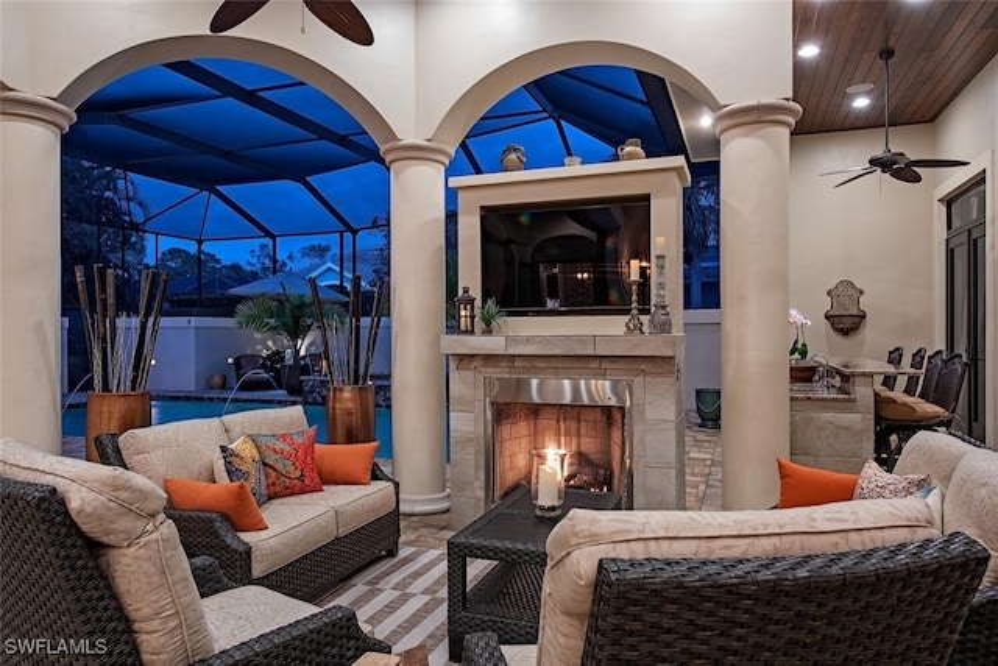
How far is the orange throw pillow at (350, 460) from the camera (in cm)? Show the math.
Endpoints: (314, 462), (374, 462)
Real span ≈ 33.0 cm
Span in pixels = 374 - 314 = 60 px
Focal length ≈ 650 px
Distance from the camera = focal length · real span / span in pixels = 650 · 33.0 / 60 = 357.5 cm
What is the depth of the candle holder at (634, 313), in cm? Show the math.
Endpoints: (634, 280), (634, 334)
Real span ≈ 34.4 cm
Span in pixels = 334 - 280 = 54 px
Distance from the camera = focal length · real span / span in pixels = 650 · 34.4 / 54 = 414.1 cm
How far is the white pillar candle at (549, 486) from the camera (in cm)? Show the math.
Endpoints: (550, 465), (546, 508)
Real span ≈ 19.2 cm
Span in pixels = √((550 - 546)² + (508 - 465)²) = 43 px
Distance from the camera = focal length · real span / span in pixels = 650 · 19.2 / 43 = 290.2 cm
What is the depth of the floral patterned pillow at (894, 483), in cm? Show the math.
Endpoints: (855, 485), (931, 485)
Real span ≈ 24.5 cm
Span in pixels = 931 - 855 = 76 px
Distance from the camera = focal length · real span / span in pixels = 650 · 24.5 / 76 = 209.5 cm
